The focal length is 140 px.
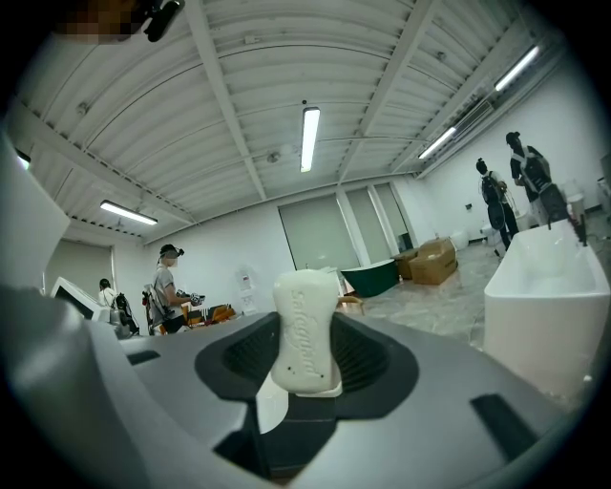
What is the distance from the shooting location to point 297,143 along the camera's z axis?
193.6cm

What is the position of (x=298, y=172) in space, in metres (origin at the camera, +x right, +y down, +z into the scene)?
(-0.150, -1.410, 2.712)

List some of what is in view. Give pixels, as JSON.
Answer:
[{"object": "soap", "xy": [305, 324]}]

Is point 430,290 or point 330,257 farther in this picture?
point 330,257

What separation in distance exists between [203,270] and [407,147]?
5.426 metres

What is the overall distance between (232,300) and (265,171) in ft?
8.854

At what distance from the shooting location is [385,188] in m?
3.654

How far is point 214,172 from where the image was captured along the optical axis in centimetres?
189.7

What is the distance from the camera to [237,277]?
8.866 feet

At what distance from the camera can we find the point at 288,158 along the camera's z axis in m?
2.227

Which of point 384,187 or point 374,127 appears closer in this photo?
point 374,127

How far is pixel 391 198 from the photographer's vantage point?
362.7cm

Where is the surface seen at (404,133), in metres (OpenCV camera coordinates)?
(1.946, -2.160, 2.087)

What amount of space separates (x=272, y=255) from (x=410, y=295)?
268.3 centimetres

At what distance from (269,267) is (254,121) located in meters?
2.564

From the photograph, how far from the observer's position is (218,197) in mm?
2557

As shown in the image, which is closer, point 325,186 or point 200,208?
point 200,208

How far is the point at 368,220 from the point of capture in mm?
3426
